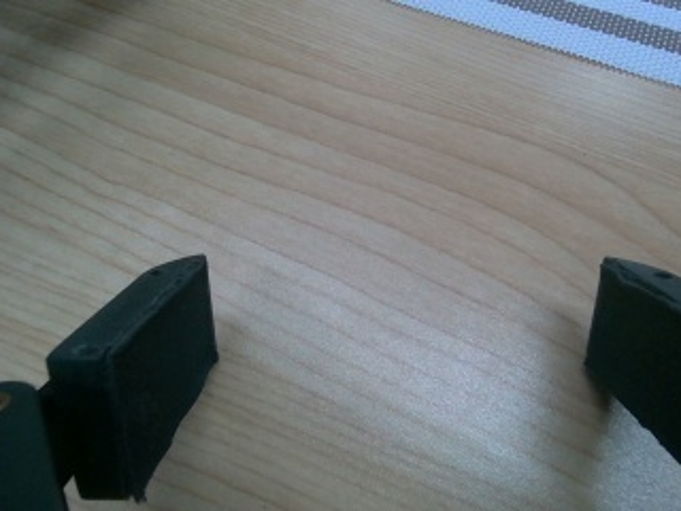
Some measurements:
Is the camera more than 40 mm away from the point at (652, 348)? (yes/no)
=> yes
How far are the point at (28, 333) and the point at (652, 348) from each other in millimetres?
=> about 126 mm
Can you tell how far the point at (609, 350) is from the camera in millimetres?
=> about 81 mm
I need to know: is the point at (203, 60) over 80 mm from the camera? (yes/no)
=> yes
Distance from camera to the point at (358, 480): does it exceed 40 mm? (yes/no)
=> yes
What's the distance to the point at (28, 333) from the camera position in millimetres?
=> about 108 mm
